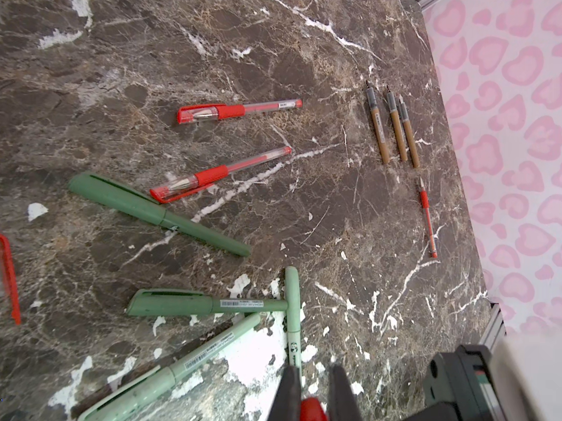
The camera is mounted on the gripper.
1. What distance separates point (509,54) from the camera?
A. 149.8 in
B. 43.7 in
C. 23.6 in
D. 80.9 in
C.
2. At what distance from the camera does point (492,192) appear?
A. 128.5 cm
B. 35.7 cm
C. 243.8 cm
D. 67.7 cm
D.
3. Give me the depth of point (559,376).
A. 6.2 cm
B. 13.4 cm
A.
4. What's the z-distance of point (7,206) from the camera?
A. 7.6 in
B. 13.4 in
A.
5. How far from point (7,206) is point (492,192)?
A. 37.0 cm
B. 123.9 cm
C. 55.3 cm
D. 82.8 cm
D.
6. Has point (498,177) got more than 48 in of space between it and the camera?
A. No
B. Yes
A.
